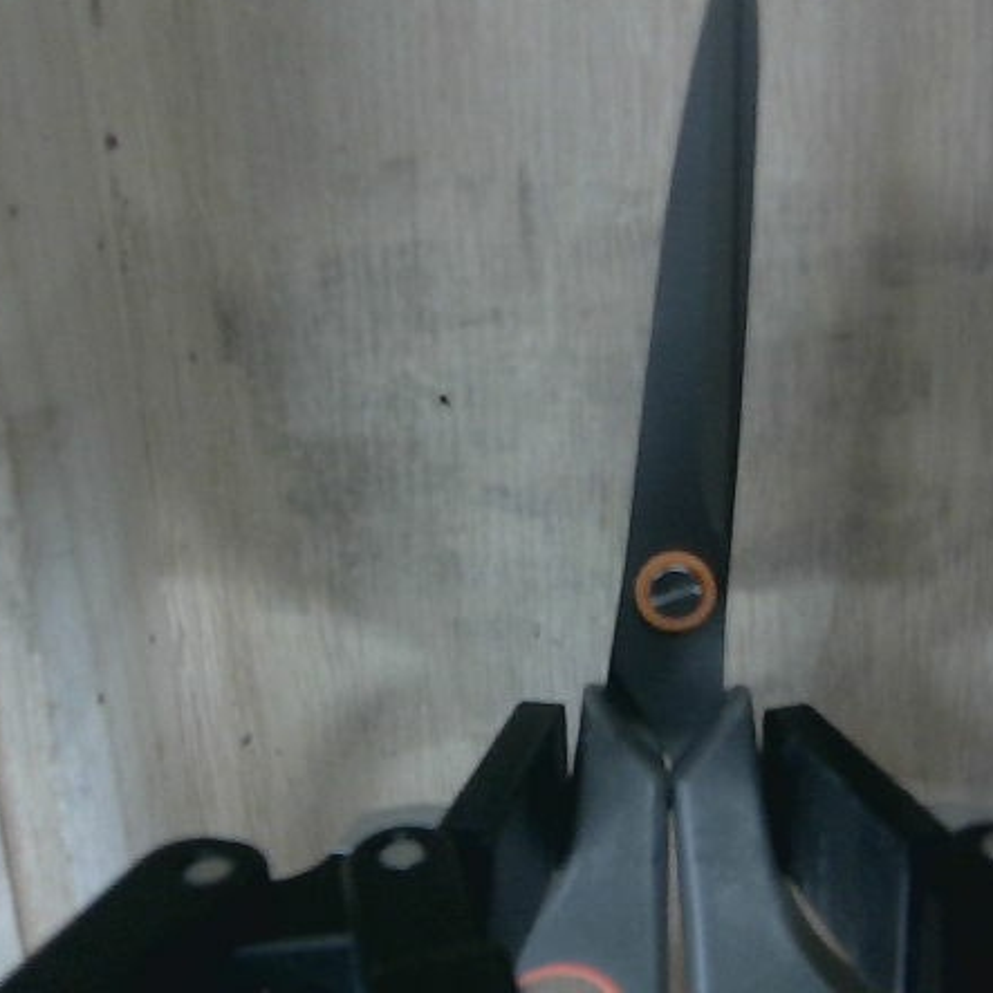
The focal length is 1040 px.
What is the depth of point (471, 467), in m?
0.166
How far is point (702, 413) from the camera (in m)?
0.136
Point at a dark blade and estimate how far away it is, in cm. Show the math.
Position in the image: (662, 673)
Edges: (650, 339), (742, 345)
Apparent size = √((742 - 650)² + (345 - 339)²) = 92 px
Real size ≈ 1.2 cm
Distance from the camera = focal length · real size / apparent size = 1040 · 1.2 / 92 = 13.6 cm
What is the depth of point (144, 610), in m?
0.165
